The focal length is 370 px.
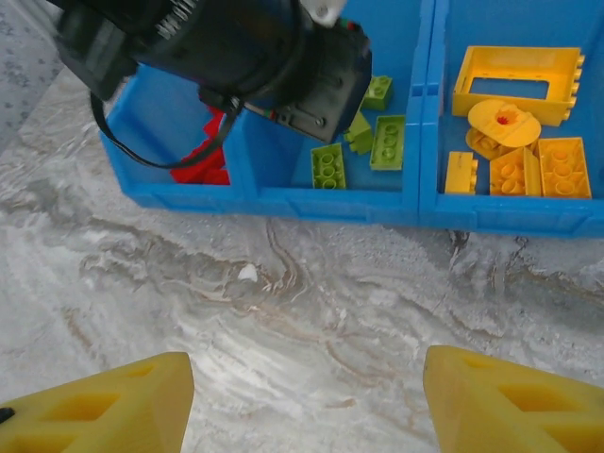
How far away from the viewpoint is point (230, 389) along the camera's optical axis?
31.7 centimetres

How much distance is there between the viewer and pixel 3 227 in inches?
20.35

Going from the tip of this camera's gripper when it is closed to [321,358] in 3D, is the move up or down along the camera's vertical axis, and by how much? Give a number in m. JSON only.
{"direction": "down", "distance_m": 0.074}

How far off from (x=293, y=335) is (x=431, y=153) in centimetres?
18.8

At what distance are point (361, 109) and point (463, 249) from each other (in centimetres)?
19.7

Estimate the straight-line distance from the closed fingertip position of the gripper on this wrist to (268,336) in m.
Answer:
0.25

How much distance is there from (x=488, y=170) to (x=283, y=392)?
0.27m

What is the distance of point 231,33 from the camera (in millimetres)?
127

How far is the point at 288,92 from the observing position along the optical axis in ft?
0.62

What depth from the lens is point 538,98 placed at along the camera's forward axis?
1.165 ft

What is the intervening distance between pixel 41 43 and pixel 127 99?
1.693ft

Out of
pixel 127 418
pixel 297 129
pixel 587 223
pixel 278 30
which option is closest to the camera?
pixel 127 418

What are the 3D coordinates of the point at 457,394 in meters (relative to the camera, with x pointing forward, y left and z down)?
(0.075, -0.032, 0.034)

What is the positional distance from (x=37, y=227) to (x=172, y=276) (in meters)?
0.25

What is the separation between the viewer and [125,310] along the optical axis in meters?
0.39

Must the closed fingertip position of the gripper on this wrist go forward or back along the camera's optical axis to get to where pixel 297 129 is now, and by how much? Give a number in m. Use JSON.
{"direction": "forward", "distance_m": 0.121}

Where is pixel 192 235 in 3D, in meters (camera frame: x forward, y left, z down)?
(0.410, 0.124, 0.009)

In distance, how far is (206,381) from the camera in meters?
0.33

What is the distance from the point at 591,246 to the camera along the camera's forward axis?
0.940 feet

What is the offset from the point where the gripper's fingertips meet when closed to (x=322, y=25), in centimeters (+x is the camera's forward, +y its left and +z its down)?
(10.2, -0.9, -14.3)

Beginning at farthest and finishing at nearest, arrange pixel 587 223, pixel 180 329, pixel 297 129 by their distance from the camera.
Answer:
pixel 180 329 → pixel 587 223 → pixel 297 129

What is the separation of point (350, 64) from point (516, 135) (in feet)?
0.64

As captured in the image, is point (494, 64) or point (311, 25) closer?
point (311, 25)

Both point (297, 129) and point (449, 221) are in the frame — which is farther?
point (449, 221)

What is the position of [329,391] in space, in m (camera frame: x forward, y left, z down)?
(0.293, -0.021, 0.131)

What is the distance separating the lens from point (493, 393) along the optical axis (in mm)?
66
